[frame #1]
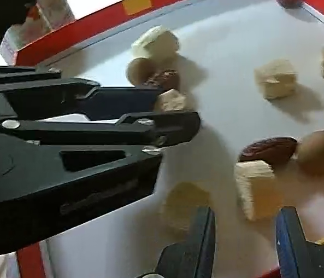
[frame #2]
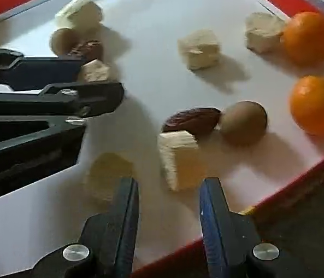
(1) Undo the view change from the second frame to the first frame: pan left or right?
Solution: Right.
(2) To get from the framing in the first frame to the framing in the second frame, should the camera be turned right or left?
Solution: Right.
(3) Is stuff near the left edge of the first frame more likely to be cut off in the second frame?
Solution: Yes.
